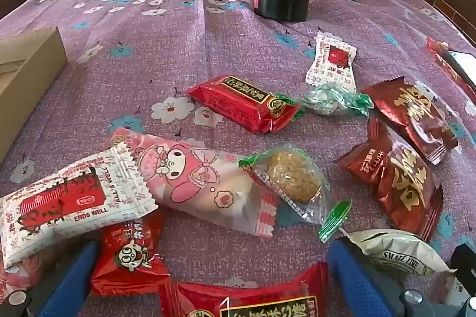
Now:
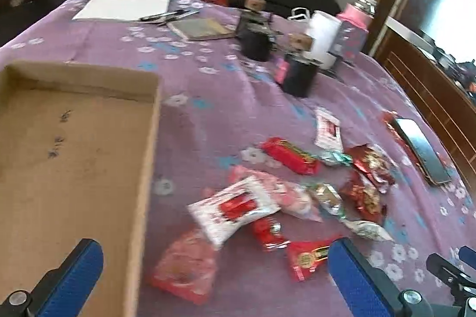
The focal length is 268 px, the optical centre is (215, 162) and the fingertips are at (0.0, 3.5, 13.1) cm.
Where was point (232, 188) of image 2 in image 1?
[69, 169]
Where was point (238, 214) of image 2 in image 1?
[50, 218]
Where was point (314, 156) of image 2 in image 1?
[287, 99]
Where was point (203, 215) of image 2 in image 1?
[2, 216]
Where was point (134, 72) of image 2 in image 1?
[35, 31]
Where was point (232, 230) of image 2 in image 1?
[29, 247]
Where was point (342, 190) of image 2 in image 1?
[343, 160]
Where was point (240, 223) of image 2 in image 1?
[46, 235]
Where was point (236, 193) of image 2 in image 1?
[66, 177]
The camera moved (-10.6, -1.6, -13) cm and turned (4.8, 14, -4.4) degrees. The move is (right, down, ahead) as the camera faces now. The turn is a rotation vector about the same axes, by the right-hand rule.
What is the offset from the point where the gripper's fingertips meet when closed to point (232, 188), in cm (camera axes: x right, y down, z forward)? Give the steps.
Match in image 1: (69, 169)
Lens distortion: large, but it mostly cancels out here
With the camera's turn undone = (69, 169) rotated by (-4.8, -14, 4.4) degrees = (-33, 179)
Shift in x = -33 - 232 = -265 px
Pixels from centre = -33 - 215 = -248 px
Depth = (focal length * move right - pixels from centre * move ahead) / shift = (268 * (-10.6) - (-248) * (-13)) / (-265) = (-2840.8 - 3224) / (-265) = -6064.8 / (-265) = 22.9 cm
Right of the camera = (x - centre x) * depth / focal length = (232 - 215) * 22.9 / 268 = 1.5 cm
Down from the camera = (y - centre y) * depth / focal length = (188 - 162) * 22.9 / 268 = 2.2 cm
Offset = (right, down, depth) - fingertips = (1.5, 2.2, 22.9) - (0.0, 3.5, 13.1) = (1.5, -1.3, 9.8) cm
Is that point where the fingertips would close? no
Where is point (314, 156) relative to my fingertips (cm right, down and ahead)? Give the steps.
Match in image 1: (287, 99)
Lens distortion: small
With the camera's turn undone = (287, 99) rotated by (-4.8, -14, 4.4) degrees = (223, 127)
Shift in x = 223 - 314 = -91 px
Pixels from centre = 223 - 215 = 8 px
Depth = (focal length * move right - pixels from centre * move ahead) / shift = (268 * (-10.6) - 8 * (-13)) / (-91) = (-2840.8 - (-104)) / (-91) = -2736.8 / (-91) = 30.1 cm
Right of the camera: about 11.7 cm
Down from the camera: about -0.7 cm
Offset = (right, down, depth) - fingertips = (11.7, -0.7, 30.1) - (0.0, 3.5, 13.1) = (11.7, -4.2, 17.0) cm
Is that point where the fingertips would close? no
